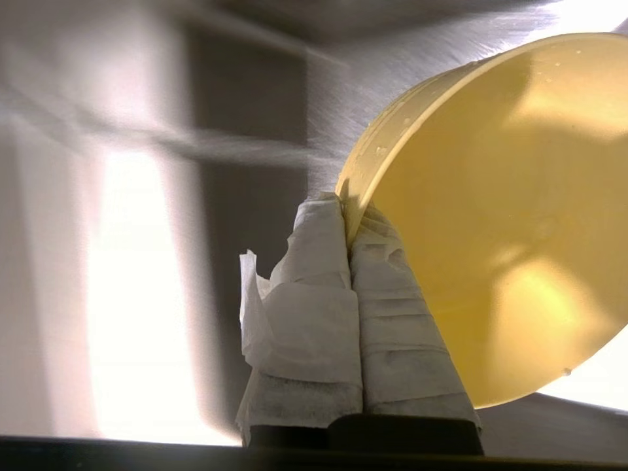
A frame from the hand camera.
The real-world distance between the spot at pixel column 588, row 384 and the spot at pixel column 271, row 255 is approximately 0.327 m.
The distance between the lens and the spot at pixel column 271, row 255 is 0.469 m.
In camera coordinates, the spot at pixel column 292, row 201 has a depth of 0.484 m.
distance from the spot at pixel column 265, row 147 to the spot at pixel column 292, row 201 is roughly 0.068 m
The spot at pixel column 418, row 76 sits 0.433 m from the camera.
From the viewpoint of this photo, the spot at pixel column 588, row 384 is 0.384 m away.
